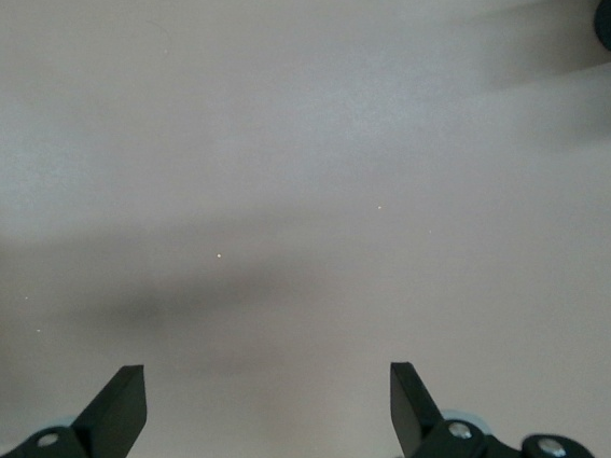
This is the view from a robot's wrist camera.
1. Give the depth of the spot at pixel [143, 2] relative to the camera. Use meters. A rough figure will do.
0.56 meters
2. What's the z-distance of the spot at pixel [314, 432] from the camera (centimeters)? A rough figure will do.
67 centimeters
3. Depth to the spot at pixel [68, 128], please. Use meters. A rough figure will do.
0.59 meters
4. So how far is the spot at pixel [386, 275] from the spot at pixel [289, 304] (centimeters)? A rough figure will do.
15 centimeters
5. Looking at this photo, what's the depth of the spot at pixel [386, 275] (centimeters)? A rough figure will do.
62 centimeters
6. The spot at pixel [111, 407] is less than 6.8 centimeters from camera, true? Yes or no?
No
